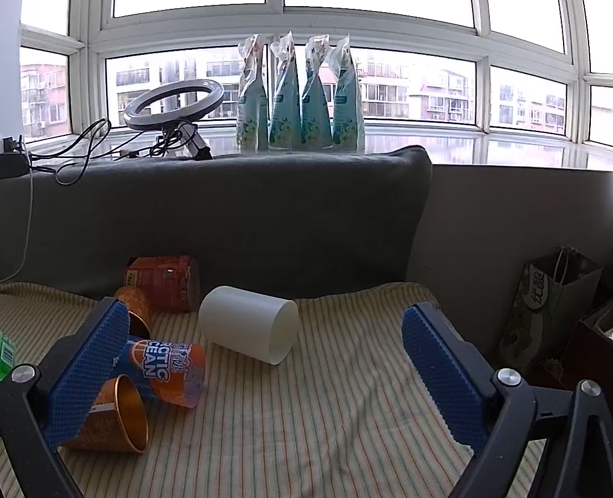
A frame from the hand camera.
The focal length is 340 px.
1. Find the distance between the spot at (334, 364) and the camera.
36.4 centimeters
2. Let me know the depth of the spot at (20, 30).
50.2 centimeters
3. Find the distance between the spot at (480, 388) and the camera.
7.1 centimeters
